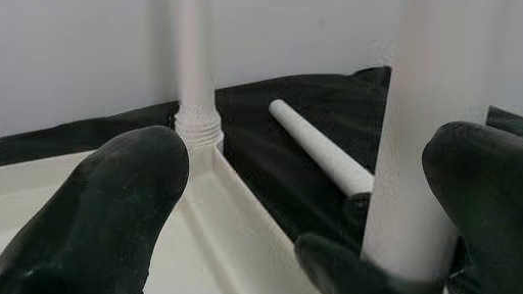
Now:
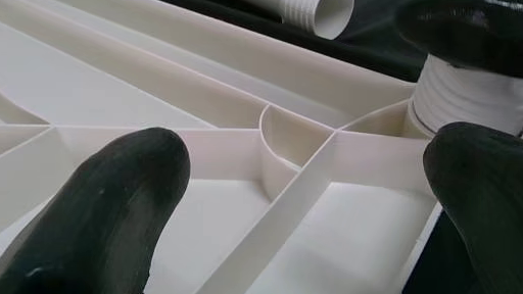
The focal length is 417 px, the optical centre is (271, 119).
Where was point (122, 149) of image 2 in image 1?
on the gripper
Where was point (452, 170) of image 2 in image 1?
on the gripper
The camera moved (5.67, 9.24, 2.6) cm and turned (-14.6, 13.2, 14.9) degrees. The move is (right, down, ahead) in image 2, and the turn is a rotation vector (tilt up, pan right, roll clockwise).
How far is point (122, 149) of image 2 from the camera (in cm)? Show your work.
Same point in image 1: it moves with the camera, so can't triangulate
Estimated depth ≈ 8.0 cm
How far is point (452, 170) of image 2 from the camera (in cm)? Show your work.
Same point in image 1: it moves with the camera, so can't triangulate
Estimated depth ≈ 9.0 cm
